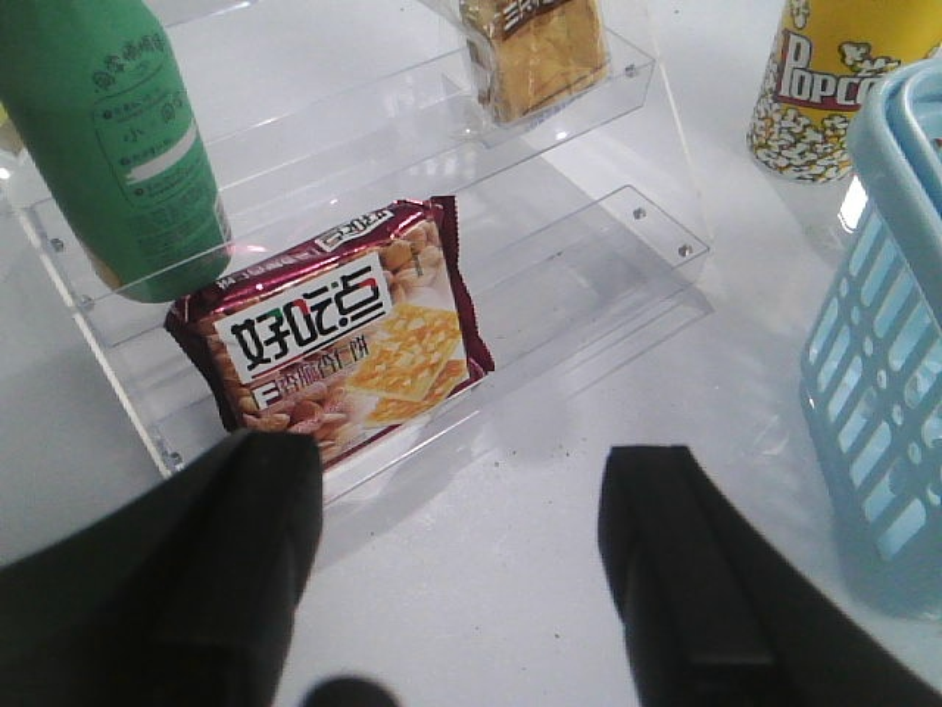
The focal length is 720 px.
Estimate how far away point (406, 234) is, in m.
0.346
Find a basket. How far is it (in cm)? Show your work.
Location: (872, 357)
Edges: (871, 92), (871, 597)
Size in the image = 597 − 92 = 505 px
Actual size ≈ 24.4 cm
Depth = focal length × actual size / size in the image = 720 × 24.4 / 505 = 34.8 cm
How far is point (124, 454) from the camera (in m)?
0.408
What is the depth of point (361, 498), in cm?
39.1
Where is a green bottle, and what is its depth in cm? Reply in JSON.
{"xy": [93, 95], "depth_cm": 26.4}
